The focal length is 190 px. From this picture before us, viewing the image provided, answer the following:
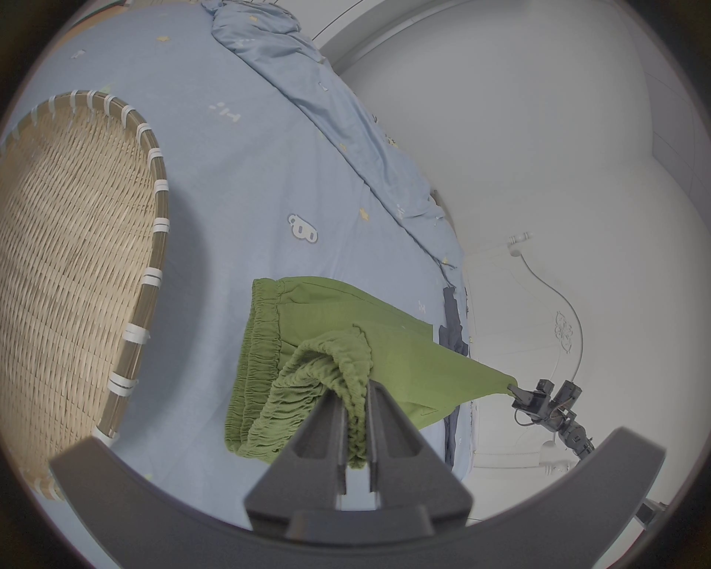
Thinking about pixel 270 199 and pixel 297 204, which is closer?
pixel 270 199

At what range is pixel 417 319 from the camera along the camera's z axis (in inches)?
19.41

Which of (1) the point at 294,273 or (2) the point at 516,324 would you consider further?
(2) the point at 516,324

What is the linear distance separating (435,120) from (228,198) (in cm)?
151.9

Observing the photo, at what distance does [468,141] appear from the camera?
1.08 metres

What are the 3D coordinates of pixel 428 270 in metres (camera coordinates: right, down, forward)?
(0.267, -0.052, 0.670)

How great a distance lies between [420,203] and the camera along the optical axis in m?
0.61

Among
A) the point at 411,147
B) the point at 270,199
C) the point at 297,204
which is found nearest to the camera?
the point at 270,199

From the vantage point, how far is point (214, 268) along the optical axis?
0.16 metres

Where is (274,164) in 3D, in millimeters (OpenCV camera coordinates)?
(-121, -181, 248)

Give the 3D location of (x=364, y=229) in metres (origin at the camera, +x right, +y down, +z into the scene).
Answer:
(0.019, -0.117, 0.395)

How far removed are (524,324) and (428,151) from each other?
135.8cm

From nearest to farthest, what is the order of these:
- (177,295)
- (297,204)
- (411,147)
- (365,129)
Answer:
(177,295) < (297,204) < (365,129) < (411,147)

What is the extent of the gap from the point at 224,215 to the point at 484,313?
130.6cm

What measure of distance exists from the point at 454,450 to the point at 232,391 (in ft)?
2.40

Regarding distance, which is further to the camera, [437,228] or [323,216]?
[437,228]

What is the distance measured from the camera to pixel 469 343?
99.5 cm

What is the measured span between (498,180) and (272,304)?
1.92 meters

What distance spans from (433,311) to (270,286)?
1.809 feet

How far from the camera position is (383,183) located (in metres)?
0.49

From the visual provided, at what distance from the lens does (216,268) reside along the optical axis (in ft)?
0.54

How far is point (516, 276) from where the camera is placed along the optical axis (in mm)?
1000

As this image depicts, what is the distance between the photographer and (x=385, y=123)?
111.7 centimetres
